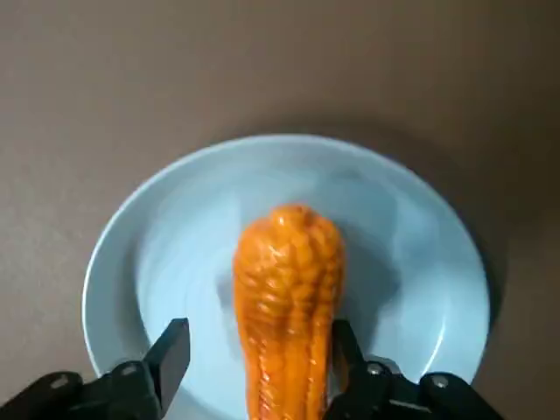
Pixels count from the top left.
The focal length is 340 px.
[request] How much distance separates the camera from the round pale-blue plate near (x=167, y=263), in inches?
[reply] 6 inches
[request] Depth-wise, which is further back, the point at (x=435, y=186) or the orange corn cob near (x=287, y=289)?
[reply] The point at (x=435, y=186)
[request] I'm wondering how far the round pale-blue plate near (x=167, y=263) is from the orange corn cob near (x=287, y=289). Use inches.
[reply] 3 inches
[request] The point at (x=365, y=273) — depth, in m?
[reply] 0.16 metres
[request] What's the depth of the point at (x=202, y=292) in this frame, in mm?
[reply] 170 millimetres
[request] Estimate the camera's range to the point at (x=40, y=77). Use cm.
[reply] 14 centimetres
